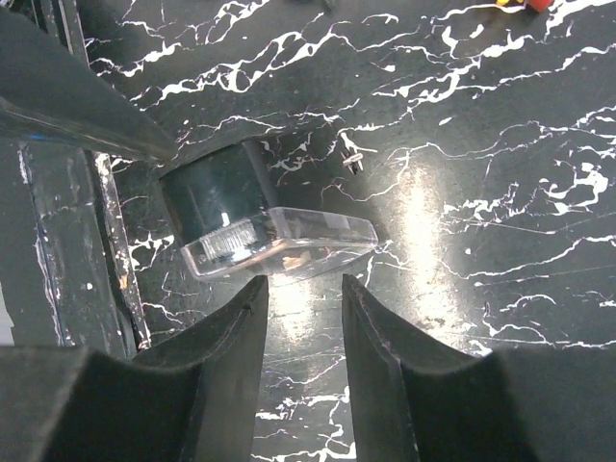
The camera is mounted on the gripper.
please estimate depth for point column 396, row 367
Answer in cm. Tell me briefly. The distance from the camera to point column 396, row 367 is 6.4 cm.
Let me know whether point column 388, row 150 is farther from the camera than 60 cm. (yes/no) No.
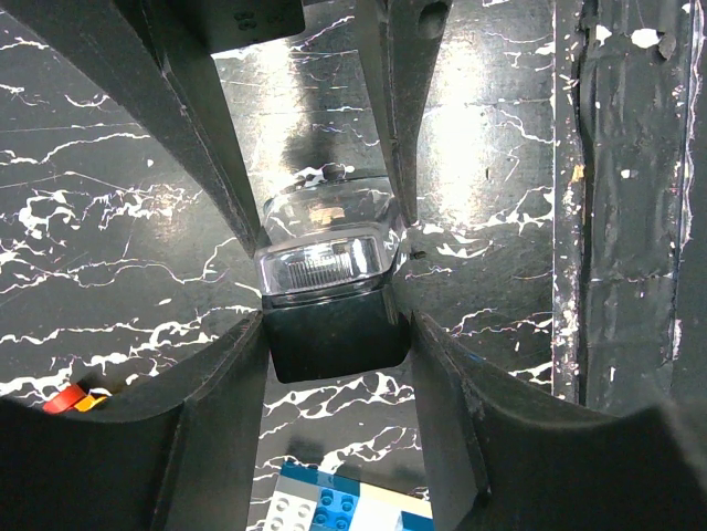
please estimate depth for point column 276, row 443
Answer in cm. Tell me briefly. The distance from the camera to point column 276, row 443 is 34.2 cm.
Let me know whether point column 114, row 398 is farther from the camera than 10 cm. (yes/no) No.
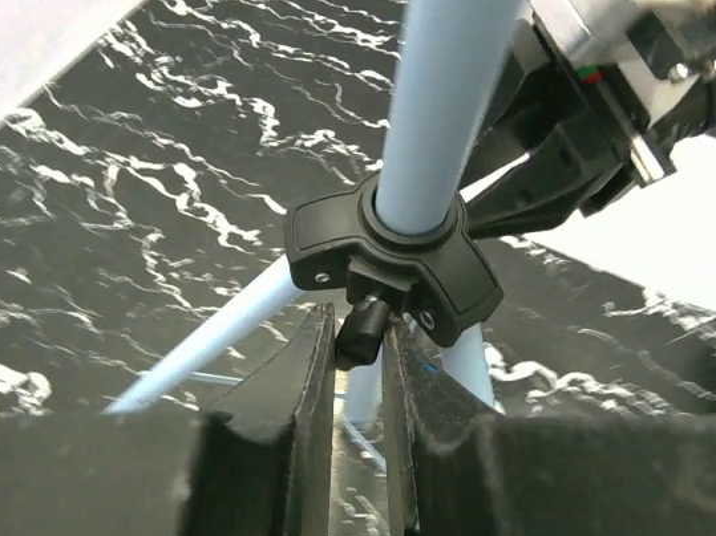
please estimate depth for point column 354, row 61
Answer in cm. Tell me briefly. The distance from the camera to point column 354, row 61 is 56.9 cm.
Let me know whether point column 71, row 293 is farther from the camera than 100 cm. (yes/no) No.
